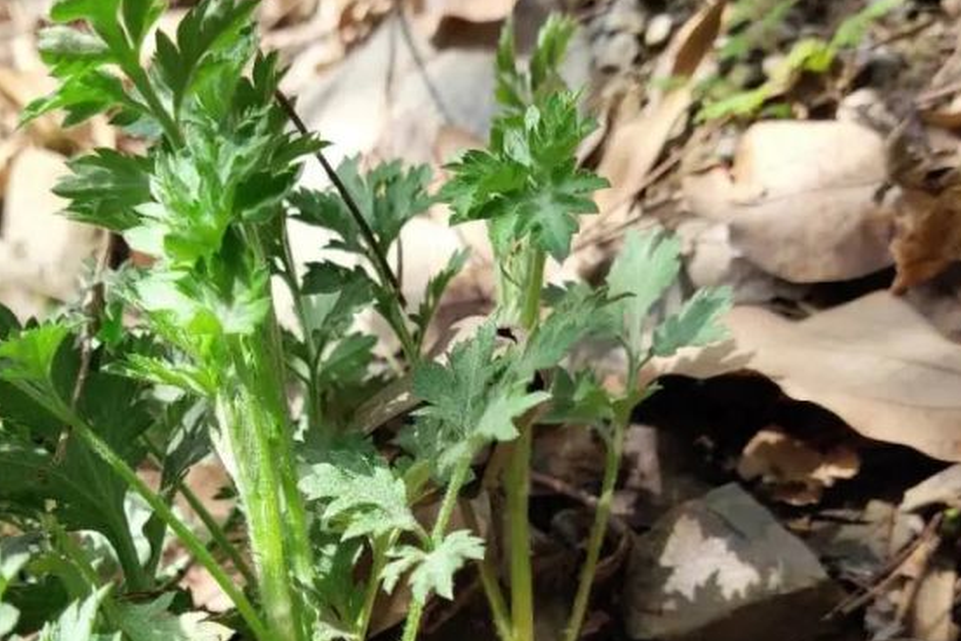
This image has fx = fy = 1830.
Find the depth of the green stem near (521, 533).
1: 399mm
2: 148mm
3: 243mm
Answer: 1
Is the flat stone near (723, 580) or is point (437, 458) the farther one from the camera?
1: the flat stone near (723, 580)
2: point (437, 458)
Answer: 1
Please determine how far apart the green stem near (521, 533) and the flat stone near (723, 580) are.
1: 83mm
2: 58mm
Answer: 2
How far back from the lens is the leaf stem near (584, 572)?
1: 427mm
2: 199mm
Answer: 1
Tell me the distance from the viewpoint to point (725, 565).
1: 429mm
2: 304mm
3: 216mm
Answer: 1
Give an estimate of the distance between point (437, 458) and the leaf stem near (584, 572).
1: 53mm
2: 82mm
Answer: 2
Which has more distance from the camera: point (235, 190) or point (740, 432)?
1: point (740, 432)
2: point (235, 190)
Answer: 1
